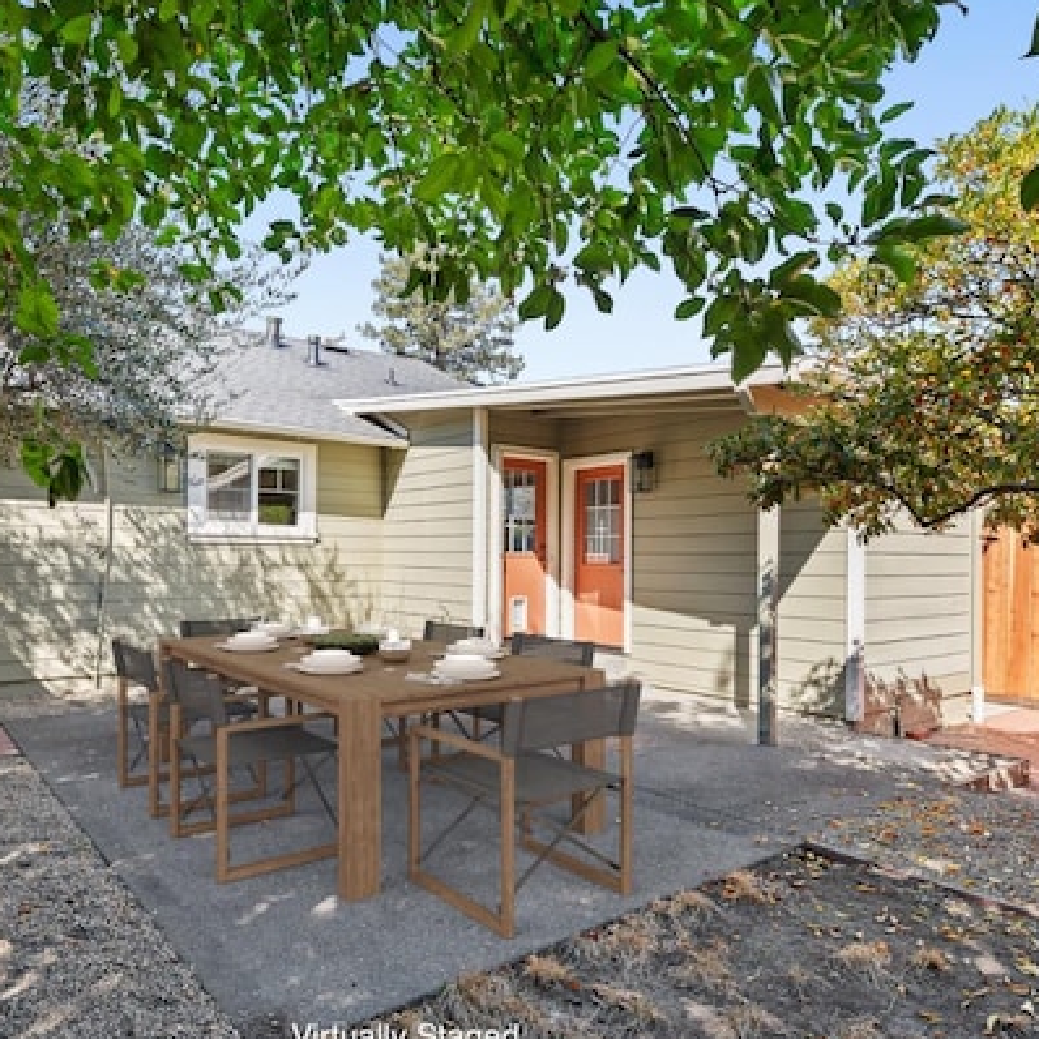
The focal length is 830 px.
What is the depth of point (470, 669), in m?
3.72
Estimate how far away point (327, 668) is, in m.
3.85
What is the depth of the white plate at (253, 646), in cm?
465.6
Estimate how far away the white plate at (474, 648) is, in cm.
452.7
